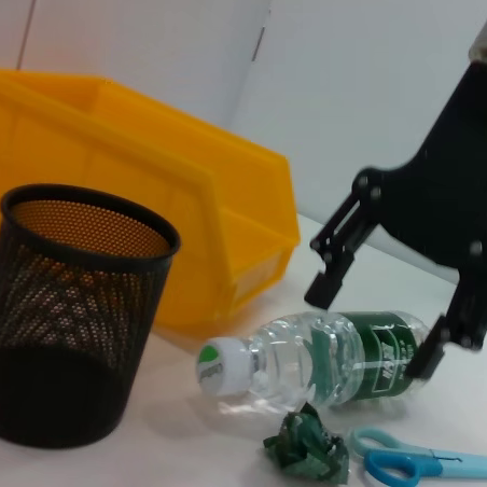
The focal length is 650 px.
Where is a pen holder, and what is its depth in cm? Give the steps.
Position in the image: (66, 314)
Opposite edges: (46, 449), (96, 190)
Size in the image = √((96 − 46)² + (449 − 190)²) = 264 px
Actual size ≈ 13.0 cm
Depth = focal length × actual size ÷ size in the image = 650 × 13.0 ÷ 264 = 32.0 cm
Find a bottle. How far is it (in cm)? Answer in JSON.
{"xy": [320, 358], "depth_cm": 39.5}
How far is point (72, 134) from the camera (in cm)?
43.3
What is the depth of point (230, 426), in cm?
37.9
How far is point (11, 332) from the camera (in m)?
0.298
